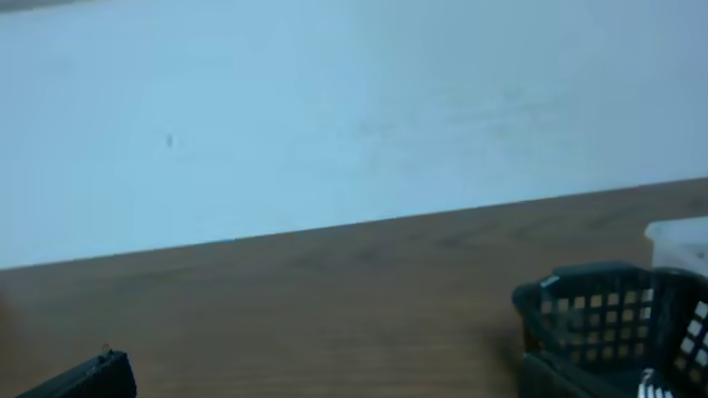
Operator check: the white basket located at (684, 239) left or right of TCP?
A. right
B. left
A.
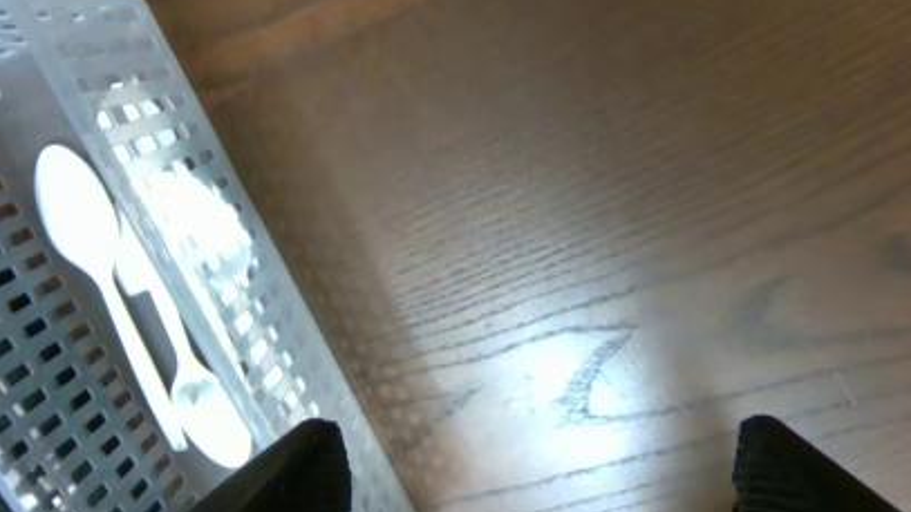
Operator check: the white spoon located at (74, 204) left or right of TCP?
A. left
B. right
A.
